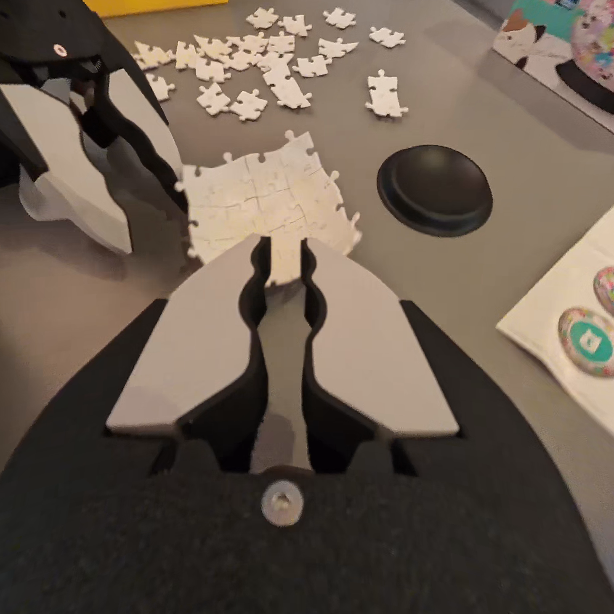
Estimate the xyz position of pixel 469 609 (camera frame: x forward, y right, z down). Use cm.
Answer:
(4.6, 1.9, 3.5)

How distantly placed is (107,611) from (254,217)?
0.643 feet

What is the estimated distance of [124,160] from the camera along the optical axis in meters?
0.253

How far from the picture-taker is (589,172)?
293mm

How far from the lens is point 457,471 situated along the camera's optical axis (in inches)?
2.45

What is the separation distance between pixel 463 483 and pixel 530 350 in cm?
19.9

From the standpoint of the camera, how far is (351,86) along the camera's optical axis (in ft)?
1.009

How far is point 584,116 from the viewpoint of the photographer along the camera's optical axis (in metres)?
0.319

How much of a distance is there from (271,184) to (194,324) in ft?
0.525

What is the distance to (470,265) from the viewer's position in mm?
249

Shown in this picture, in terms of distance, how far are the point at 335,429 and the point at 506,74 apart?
0.420m

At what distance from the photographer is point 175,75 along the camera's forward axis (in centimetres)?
29.3

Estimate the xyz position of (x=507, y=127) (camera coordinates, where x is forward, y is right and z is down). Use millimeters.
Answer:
(305, 183, -167)

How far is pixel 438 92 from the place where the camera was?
1.036 feet

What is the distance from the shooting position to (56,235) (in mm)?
225

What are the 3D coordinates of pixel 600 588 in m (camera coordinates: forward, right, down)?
(0.052, 0.038, 0.036)

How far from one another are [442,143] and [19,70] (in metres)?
0.300
